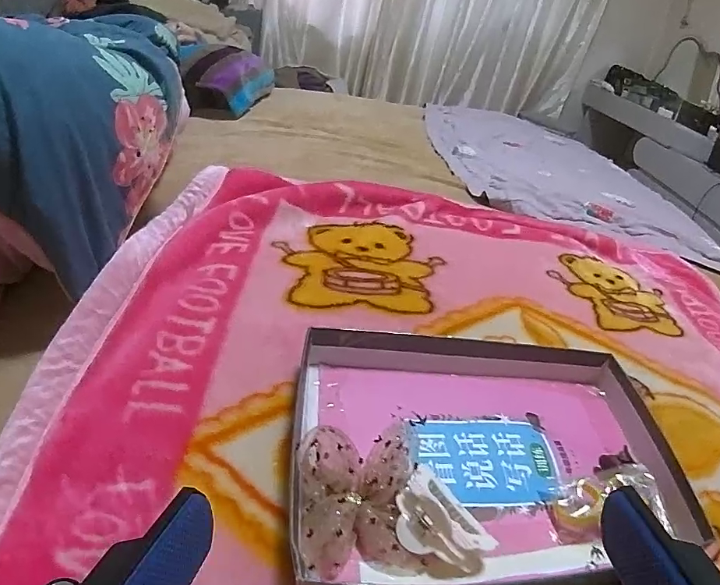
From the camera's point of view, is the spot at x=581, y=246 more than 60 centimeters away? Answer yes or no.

Yes

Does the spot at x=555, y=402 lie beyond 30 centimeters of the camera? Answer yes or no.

Yes

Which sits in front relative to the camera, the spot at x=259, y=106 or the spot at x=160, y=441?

Pretty sure it's the spot at x=160, y=441.

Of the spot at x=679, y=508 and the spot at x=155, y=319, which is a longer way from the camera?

It's the spot at x=155, y=319.

